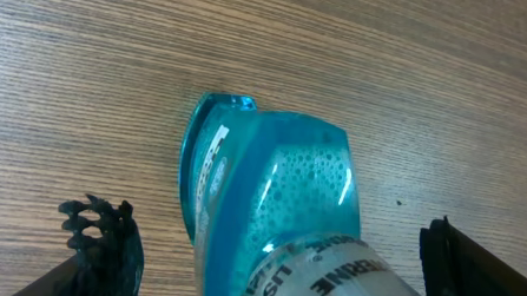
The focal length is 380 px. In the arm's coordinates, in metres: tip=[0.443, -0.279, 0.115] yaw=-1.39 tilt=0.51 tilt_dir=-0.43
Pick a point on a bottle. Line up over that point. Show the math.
Bottle: at (267, 188)
Spot straight below the gripper: (282, 242)
Offset right in the image ≈ -0.005 m
Offset up in the image ≈ 0.014 m
Image right, in the arm's axes = (cos(yaw), sin(yaw)) = (cos(-1.39), sin(-1.39)) = (0.180, -0.984)
Image up, in the arm's axes = (-sin(yaw), cos(yaw)) = (0.984, 0.180)
Move = offset right · image right + offset up · image up = -0.005 · (0.180, -0.984) + 0.014 · (0.984, 0.180) = (0.013, 0.007) m
New position = tip + move = (0.443, -0.279) + (0.013, 0.007) = (0.456, -0.272) m
Distance to move = √(0.013² + 0.007²) = 0.015 m
Lined up before the move (within 0.02 m)? 0.015 < 0.02, so yes
